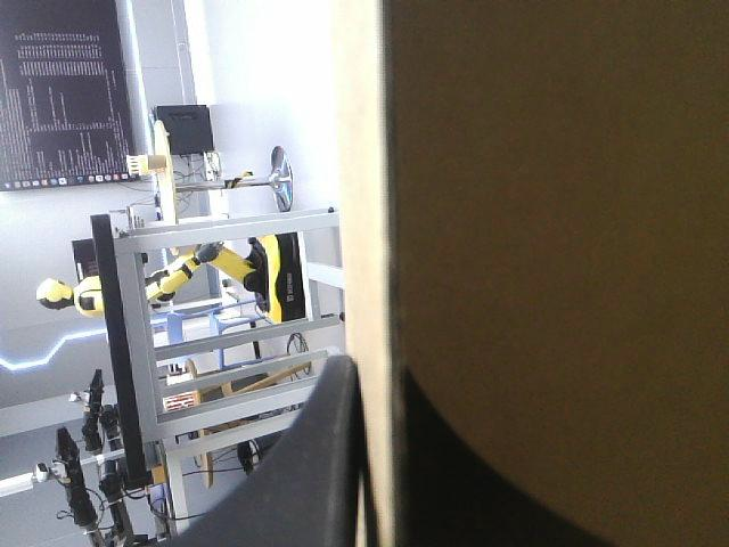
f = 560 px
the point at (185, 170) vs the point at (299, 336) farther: point at (185, 170)
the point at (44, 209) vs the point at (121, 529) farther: point at (44, 209)
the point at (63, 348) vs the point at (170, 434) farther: point at (63, 348)
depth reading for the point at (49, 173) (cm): 436
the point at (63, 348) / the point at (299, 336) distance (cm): 250
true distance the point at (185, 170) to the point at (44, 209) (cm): 106
